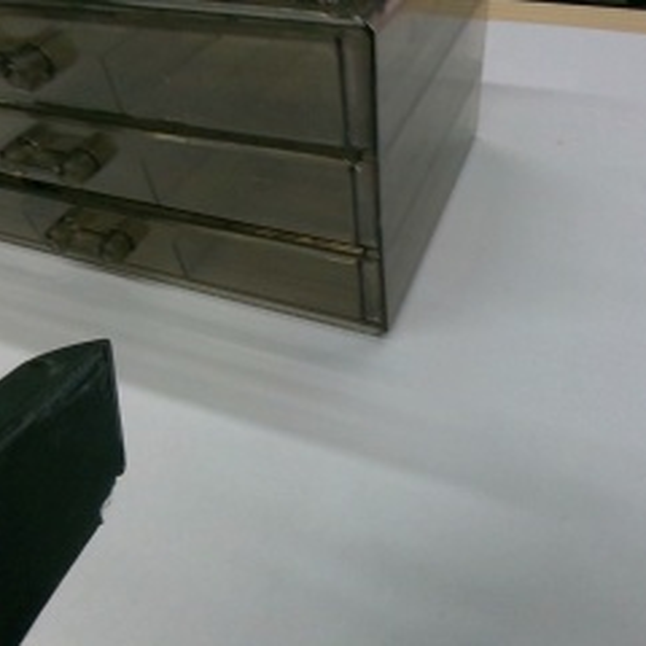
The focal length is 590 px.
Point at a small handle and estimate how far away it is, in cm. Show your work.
Position in the image: (100, 235)
Edges: (92, 255), (100, 213)
Apparent size = √((100 - 92)² + (255 - 213)²) = 43 px
Actual size ≈ 1.7 cm
Depth = focal length · actual size / apparent size = 590 · 1.7 / 43 = 23.3 cm
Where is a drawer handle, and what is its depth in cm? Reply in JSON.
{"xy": [25, 60], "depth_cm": 16.3}
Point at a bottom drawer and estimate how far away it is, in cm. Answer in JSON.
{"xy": [316, 281], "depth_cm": 19.5}
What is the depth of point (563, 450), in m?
0.17
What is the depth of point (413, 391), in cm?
18.6
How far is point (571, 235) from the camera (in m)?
0.23
